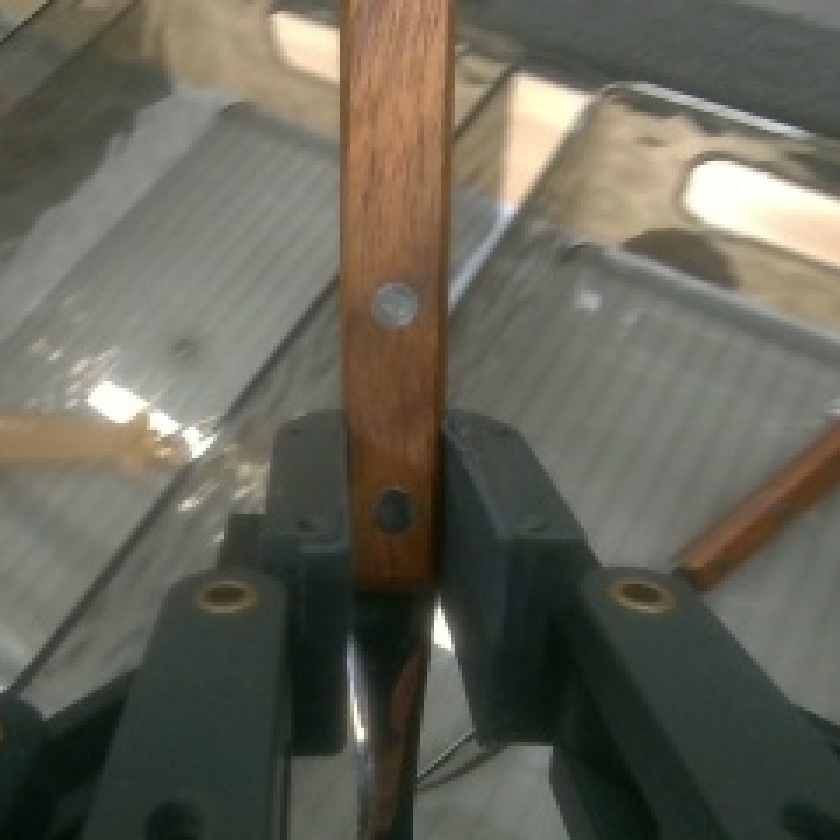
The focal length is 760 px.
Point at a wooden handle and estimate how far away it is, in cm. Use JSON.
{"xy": [404, 411], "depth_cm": 8.6}
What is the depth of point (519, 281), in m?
0.263
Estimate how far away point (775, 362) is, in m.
0.274
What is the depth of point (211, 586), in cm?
7.0
